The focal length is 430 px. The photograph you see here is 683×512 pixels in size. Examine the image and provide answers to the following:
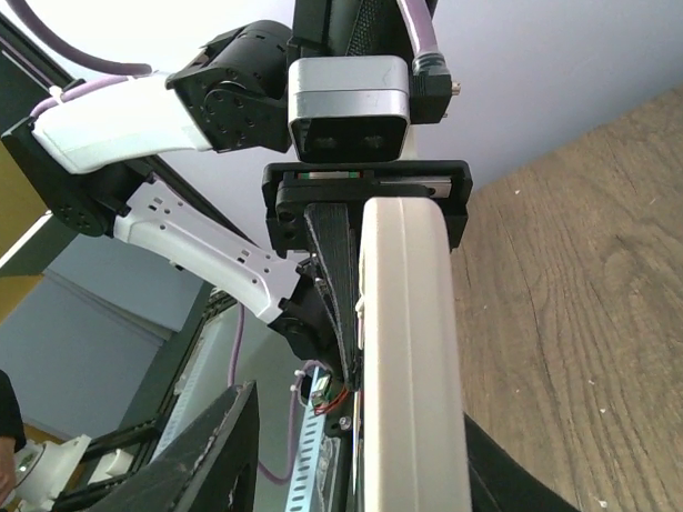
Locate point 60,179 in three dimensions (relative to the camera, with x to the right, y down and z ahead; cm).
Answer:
(-25.4, -6.9, 38.5)

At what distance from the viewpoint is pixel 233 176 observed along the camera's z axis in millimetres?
767

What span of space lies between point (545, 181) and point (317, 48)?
0.438 metres

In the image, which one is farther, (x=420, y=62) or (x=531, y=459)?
(x=531, y=459)

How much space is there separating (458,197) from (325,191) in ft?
0.217

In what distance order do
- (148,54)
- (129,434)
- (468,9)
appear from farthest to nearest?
(129,434)
(148,54)
(468,9)

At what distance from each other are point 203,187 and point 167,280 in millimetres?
3011

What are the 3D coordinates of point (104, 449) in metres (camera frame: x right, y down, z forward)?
(-0.492, 0.402, 0.884)

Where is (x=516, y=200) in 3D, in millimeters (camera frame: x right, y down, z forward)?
(234, -74, 581)

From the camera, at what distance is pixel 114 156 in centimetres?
36.0

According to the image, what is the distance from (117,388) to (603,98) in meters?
3.525

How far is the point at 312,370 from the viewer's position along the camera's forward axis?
2.046 feet

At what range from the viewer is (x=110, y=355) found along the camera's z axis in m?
3.240

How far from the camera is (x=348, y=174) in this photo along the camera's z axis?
0.202m

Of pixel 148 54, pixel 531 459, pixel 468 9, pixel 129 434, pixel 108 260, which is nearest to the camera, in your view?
pixel 531 459

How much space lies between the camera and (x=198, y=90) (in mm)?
272

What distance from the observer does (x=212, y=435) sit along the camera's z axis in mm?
68

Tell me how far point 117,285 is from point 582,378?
11.455 ft

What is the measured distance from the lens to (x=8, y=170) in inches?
115.08

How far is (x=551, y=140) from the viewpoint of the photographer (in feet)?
2.158

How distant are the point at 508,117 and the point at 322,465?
1.781 feet

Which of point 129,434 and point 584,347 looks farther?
point 129,434

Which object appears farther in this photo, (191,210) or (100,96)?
(191,210)
